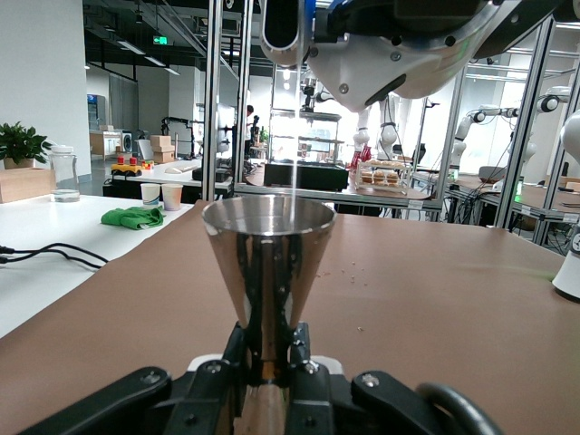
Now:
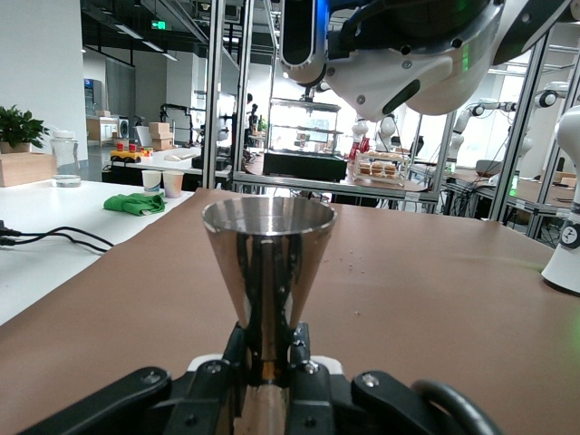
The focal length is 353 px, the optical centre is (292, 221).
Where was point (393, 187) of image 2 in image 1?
[396, 195]
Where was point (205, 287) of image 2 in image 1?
[201, 303]
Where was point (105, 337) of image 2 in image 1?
[94, 360]
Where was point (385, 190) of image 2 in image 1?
[388, 199]
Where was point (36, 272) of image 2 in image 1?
[28, 290]
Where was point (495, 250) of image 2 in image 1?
[502, 258]
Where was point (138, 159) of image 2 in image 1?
[138, 173]
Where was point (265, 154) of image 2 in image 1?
[266, 165]
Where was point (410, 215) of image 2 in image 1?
[414, 223]
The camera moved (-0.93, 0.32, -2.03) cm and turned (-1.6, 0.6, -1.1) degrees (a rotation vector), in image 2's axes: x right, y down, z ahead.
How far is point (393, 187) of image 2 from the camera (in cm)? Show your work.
Same point in image 1: (396, 195)
Lens distortion: small
With the camera's turn undone = (396, 195) rotated by (1.6, -0.6, 1.1) degrees = (393, 187)
Shift in x = 393 - 393 = 0 px, too small to triangulate
Estimated depth ≈ 207.6 cm
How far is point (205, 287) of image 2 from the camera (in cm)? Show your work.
Same point in image 1: (201, 303)
Lens distortion: small
With the camera's turn undone = (201, 303) rotated by (1.6, -0.6, 1.1) degrees = (196, 291)
Shift in x = 196 - 205 = -9 px, too small to triangulate
Estimated depth ≈ 59.4 cm
